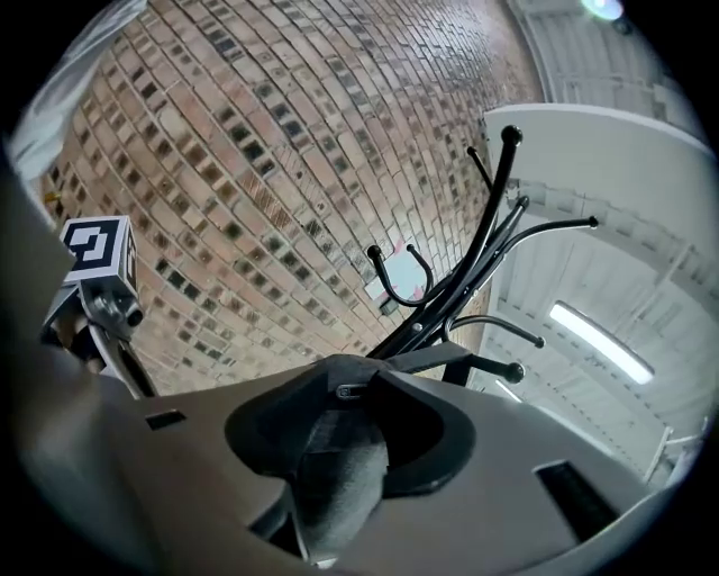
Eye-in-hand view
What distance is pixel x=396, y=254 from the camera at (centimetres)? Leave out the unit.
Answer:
69.7
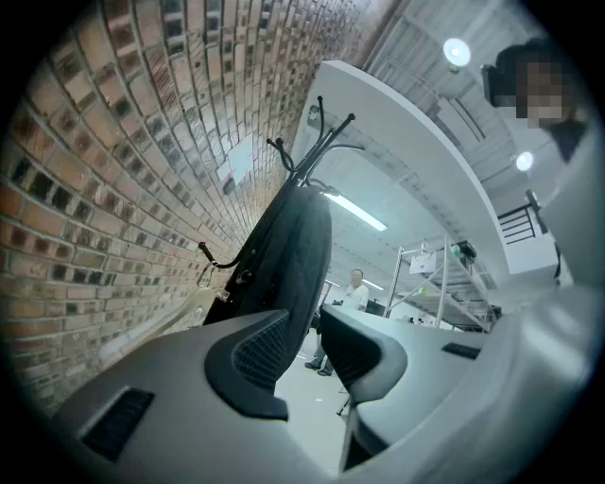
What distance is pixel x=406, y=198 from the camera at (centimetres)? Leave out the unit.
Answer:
178.9
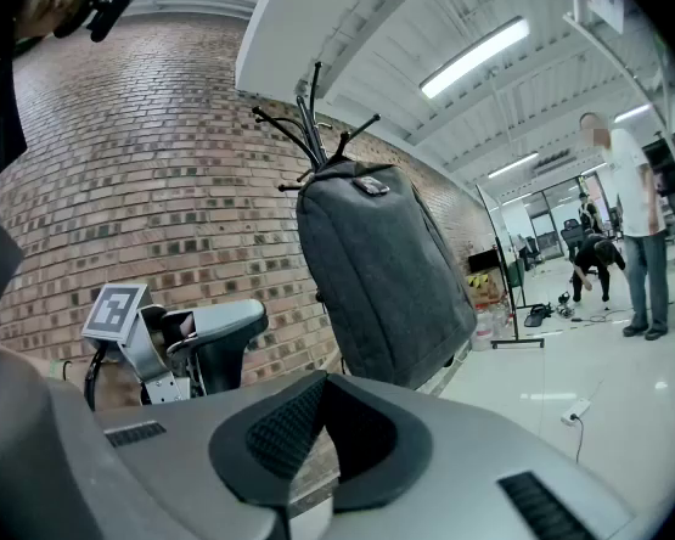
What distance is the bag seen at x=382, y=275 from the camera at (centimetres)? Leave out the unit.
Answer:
25.7
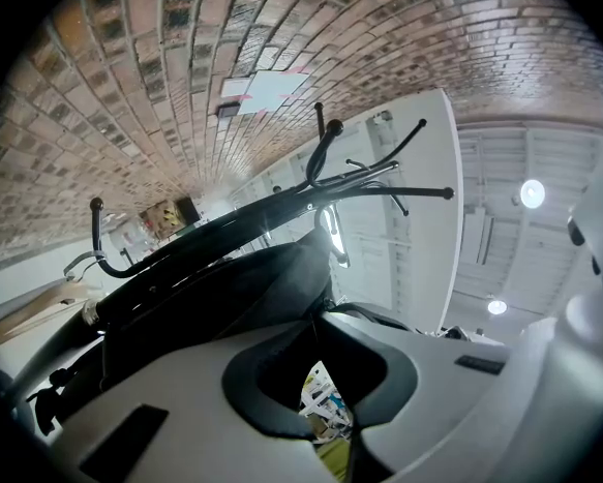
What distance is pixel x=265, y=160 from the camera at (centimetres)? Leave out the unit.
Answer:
186.6
